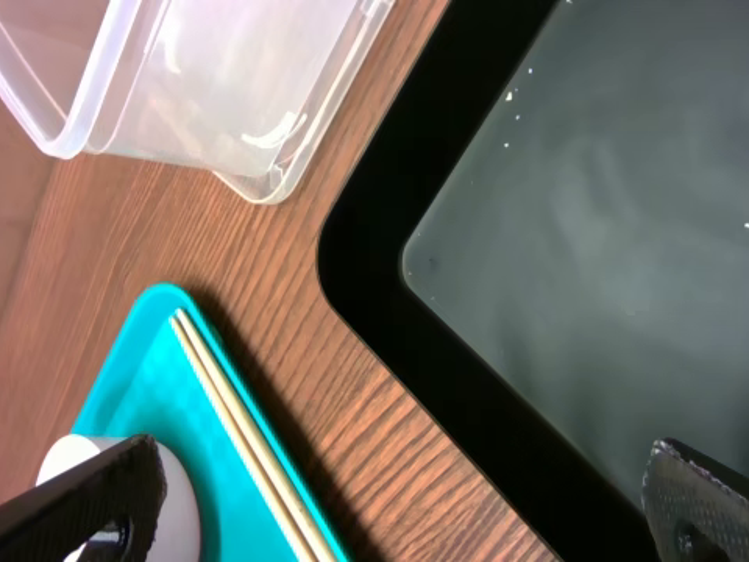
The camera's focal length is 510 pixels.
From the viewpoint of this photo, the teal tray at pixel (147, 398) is 0.332 metres away.
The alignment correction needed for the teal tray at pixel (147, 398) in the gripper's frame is 0.168 metres to the left and 0.138 metres down.
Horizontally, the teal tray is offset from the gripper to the left.
